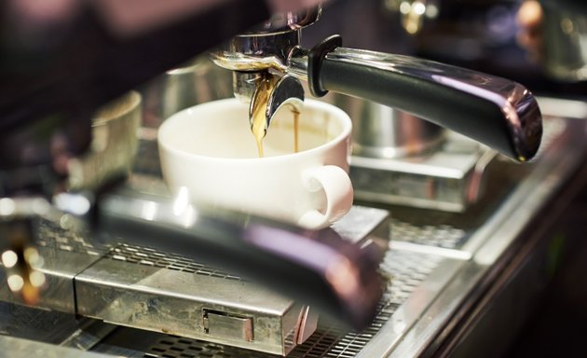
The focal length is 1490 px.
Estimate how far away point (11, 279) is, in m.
0.706
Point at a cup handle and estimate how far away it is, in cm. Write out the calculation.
Location: (332, 192)
Endpoints: (319, 227), (334, 165)
Apparent span = sqrt((334 - 319)^2 + (227 - 165)^2) = 64 px
Actual span: about 3.1 cm
Distance = focal length * actual span / apparent span = 1490 * 3.1 / 64 = 72.2 cm
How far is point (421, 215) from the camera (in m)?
0.894
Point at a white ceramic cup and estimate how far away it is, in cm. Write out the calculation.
Location: (253, 179)
Endpoints: (158, 145), (347, 173)
Apparent span = sqrt((347 - 158)^2 + (173 - 145)^2) = 191 px
Actual span: about 9.3 cm
Distance = focal length * actual span / apparent span = 1490 * 9.3 / 191 = 72.5 cm
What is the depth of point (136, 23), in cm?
56.0
